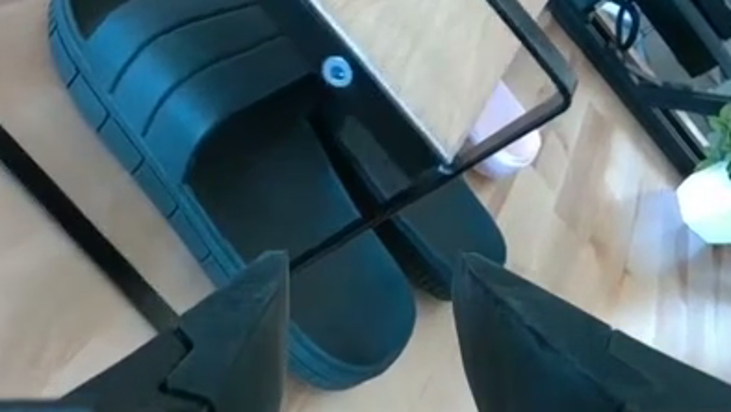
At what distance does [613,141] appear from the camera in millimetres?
673

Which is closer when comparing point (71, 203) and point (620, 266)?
point (71, 203)

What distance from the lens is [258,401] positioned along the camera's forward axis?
7.8 centimetres

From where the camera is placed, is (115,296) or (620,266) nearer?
(115,296)

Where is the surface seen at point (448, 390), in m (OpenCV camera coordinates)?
(0.042, 0.096, 0.323)

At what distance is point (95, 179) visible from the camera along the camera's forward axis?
0.809 feet

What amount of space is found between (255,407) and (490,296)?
36mm

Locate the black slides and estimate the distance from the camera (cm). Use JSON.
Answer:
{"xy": [221, 112], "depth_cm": 24.0}

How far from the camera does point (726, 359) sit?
0.63 metres

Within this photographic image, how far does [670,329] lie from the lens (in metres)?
0.57

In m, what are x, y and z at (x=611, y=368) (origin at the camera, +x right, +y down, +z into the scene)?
(0.026, 0.017, 0.067)

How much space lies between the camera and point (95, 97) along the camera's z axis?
9.58 inches

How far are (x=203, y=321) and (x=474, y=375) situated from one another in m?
0.04

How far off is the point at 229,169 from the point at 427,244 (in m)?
0.12

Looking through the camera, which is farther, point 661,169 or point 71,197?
point 661,169

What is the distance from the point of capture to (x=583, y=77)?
2.291 feet

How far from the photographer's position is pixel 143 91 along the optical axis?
0.767 ft

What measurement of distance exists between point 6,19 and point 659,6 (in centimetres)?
99.5
